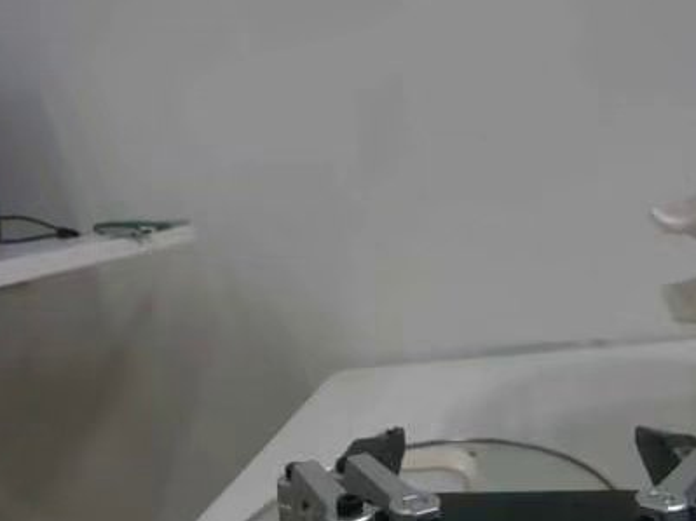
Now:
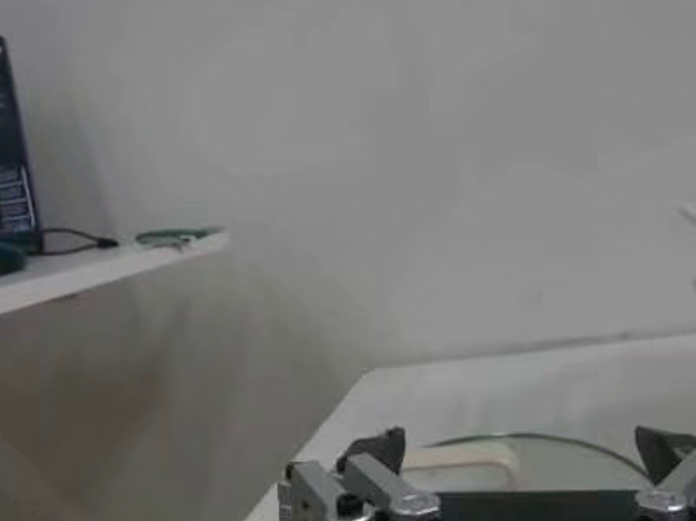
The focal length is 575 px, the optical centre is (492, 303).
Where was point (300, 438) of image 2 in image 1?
[263, 439]
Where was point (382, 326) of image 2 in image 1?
[352, 327]
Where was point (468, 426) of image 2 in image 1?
[433, 431]
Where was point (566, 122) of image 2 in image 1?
[542, 127]
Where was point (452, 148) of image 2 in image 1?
[427, 149]
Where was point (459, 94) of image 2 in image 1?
[436, 95]
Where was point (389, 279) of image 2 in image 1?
[360, 280]
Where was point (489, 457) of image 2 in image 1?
[446, 463]
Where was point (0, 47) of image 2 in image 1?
out of view
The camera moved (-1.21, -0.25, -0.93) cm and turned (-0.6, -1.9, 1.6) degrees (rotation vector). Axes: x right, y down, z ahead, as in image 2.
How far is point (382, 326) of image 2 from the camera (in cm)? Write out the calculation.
Match in image 1: (352, 327)
Lens distortion: small
Corrected for the turn = (352, 327) rotated by (0.6, 1.9, -1.6) degrees = (373, 324)
Shift in x = 373 - 382 = -9 px, too small to triangulate
Estimated depth ≈ 76.4 cm
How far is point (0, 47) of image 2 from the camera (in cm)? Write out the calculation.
Match in image 1: out of view, so can't triangulate
Estimated depth ≈ 67.5 cm
